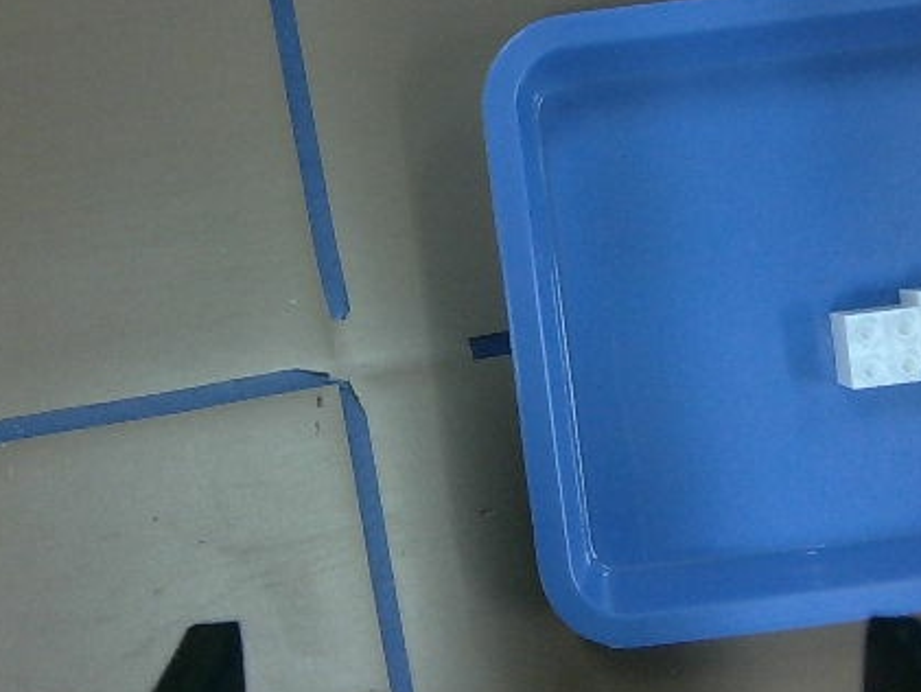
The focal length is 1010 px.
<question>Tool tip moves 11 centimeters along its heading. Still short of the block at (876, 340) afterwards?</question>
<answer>yes</answer>
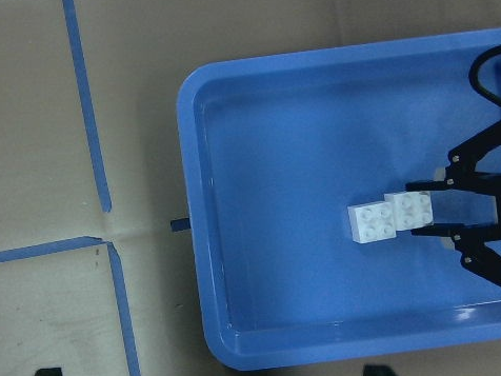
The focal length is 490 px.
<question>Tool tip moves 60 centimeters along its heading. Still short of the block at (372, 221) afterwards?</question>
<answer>no</answer>
